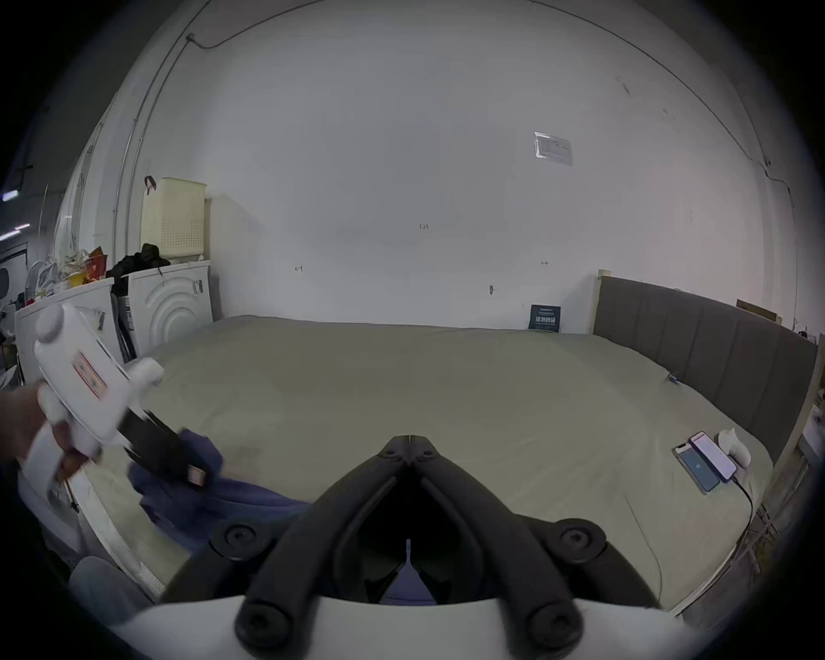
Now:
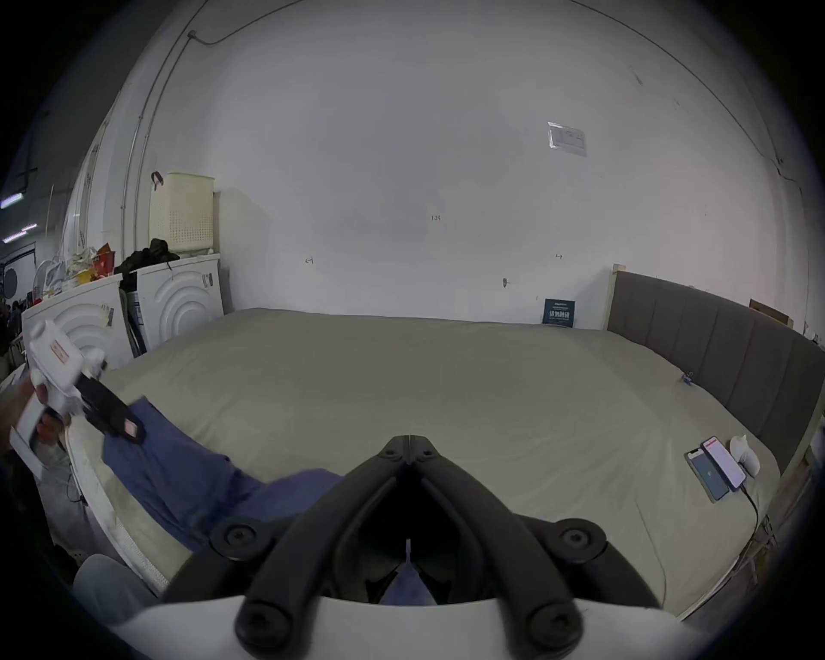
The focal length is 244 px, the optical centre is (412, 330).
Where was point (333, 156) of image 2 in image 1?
[323, 164]
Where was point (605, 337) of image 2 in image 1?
[591, 340]
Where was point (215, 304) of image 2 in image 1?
[205, 310]
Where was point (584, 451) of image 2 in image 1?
[570, 449]
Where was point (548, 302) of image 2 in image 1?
[534, 308]
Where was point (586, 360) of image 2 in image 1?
[572, 363]
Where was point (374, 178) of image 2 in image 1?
[363, 187]
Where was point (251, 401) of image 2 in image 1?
[242, 405]
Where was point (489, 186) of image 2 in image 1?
[476, 195]
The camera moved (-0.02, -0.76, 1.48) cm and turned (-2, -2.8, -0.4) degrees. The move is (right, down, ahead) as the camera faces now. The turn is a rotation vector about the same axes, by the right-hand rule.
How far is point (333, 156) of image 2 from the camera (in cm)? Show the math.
Same point in image 1: (323, 164)
Lens distortion: too large to triangulate
Depth: about 97.0 cm
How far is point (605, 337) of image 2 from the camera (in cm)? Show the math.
Same point in image 1: (591, 340)
Lens distortion: too large to triangulate
Depth: about 84.6 cm
